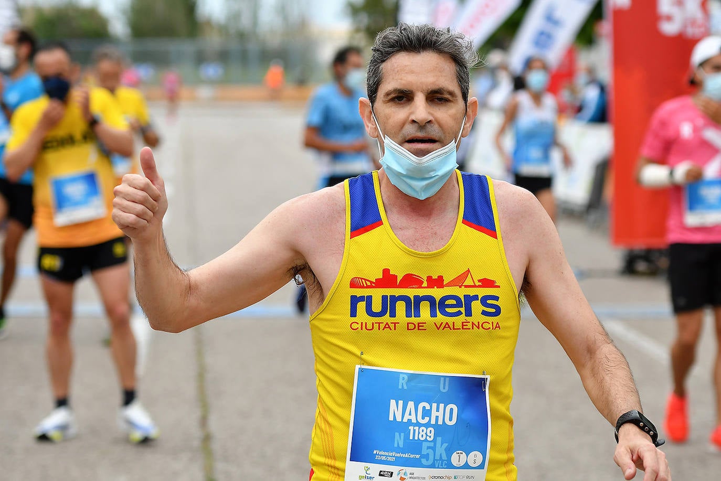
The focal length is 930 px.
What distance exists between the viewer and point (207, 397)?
600 cm

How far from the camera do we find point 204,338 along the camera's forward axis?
747cm

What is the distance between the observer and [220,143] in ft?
82.5

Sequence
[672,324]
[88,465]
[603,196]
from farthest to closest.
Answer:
[603,196]
[672,324]
[88,465]

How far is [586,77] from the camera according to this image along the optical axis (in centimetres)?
2141

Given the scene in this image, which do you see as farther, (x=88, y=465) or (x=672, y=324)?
(x=672, y=324)

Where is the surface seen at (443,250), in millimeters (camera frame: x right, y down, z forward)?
(213, 27, 2393)

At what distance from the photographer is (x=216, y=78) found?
52.0 metres

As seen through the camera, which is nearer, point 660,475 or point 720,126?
point 660,475

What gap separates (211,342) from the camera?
7.34 meters

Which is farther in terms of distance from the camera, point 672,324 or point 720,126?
point 672,324

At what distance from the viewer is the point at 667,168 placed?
5238 millimetres

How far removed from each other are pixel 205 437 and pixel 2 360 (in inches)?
91.1

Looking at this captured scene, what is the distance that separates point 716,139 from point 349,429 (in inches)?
138

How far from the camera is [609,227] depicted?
41.1 ft

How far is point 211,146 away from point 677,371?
2027 centimetres

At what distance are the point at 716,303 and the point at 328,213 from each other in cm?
331

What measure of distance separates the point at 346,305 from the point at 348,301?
0.03ft

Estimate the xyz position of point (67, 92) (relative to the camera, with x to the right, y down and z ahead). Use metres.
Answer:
(-1.65, -0.83, 5.26)

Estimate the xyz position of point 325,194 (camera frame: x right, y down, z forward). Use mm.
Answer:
(-95, -123, 2502)

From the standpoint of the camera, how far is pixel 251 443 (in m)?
5.21

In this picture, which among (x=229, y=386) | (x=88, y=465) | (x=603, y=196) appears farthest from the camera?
(x=603, y=196)

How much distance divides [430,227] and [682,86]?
22.8 ft
